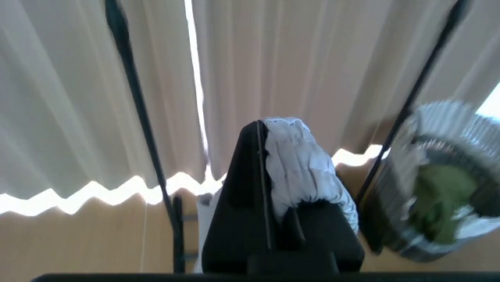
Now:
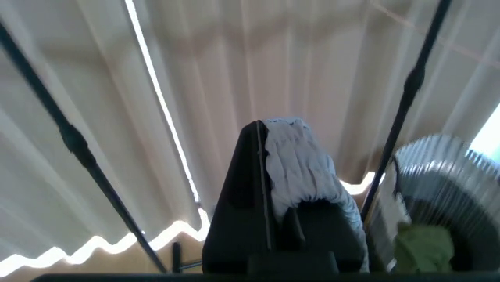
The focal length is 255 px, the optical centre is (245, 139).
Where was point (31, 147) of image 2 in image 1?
[45, 61]
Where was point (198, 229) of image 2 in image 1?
[201, 182]
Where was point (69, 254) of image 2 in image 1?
[64, 198]
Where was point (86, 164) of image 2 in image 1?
[124, 52]
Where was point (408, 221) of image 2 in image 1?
[429, 163]
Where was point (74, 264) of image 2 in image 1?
[67, 213]
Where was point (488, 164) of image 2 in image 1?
[497, 125]
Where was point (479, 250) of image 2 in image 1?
[480, 209]
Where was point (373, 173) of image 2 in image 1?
[377, 144]
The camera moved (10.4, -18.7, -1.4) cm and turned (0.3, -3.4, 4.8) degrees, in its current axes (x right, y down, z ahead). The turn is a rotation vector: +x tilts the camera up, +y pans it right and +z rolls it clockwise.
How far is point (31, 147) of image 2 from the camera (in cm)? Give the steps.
Match in image 1: (45, 61)
Lens distortion: small
Corrected for the turn = (45, 61) rotated by (-0.3, 3.4, -4.8) degrees = (63, 81)
Parallax in y = 81 − 147 = -66 px
Pixels from centre = 81 − 139 = -58 px
Depth = (focal length × move down − pixels from centre × move ahead) ÷ parallax = (255 × (-18.7) − (-58) × (-1.4)) ÷ (-66) = (-4768.5 − 81.2) ÷ (-66) = -4849.7 ÷ (-66) = 73.5 cm
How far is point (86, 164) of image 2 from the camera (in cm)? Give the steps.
Match in image 1: (124, 52)
Lens distortion: small
Corrected for the turn = (124, 52) rotated by (-0.3, 3.4, -4.8) degrees = (136, 65)
Parallax in y = 65 − 164 = -99 px
Pixels from centre = 65 − 139 = -74 px
Depth = (focal length × move down − pixels from centre × move ahead) ÷ parallax = (255 × (-18.7) − (-74) × (-1.4)) ÷ (-99) = (-4768.5 − 103.6) ÷ (-99) = -4872.1 ÷ (-99) = 49.2 cm
